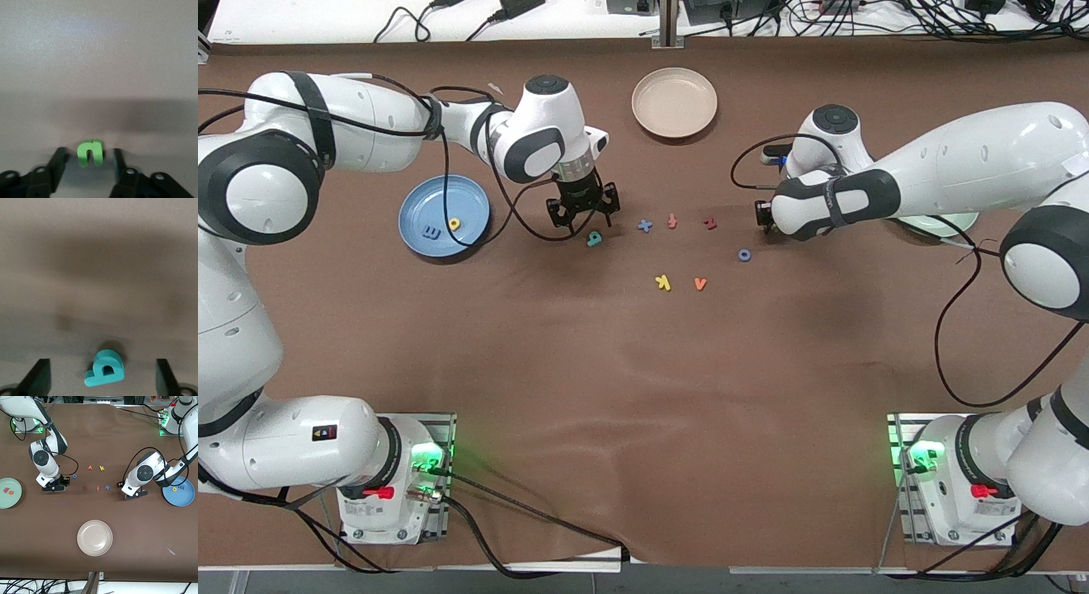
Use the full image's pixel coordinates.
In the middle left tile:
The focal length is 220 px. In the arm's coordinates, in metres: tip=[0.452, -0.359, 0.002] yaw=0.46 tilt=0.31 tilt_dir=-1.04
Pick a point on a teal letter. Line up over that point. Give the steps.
Teal letter: pixel (104, 368)
Where the gripper would land: (103, 366)
Gap right in the picture ≈ 0.001 m
Gap up in the picture ≈ -0.007 m
Picture right, in the arm's axes = (cos(yaw), sin(yaw)) = (cos(0.46), sin(0.46)) = (0.896, 0.444)
Picture up, in the arm's axes = (-sin(yaw), cos(yaw)) = (-0.444, 0.896)
Move = gap right × picture right + gap up × picture up = 0.001 × (0.896, 0.444) + (-0.007) × (-0.444, 0.896) = (0.004, -0.006) m
New position = tip + move = (0.452, -0.359) + (0.004, -0.006) = (0.456, -0.365) m
Distance to move = √(0.004² + (-0.006)²) = 0.007 m
Lined up to begin with (within 0.02 m)? 0.007 < 0.02, so yes
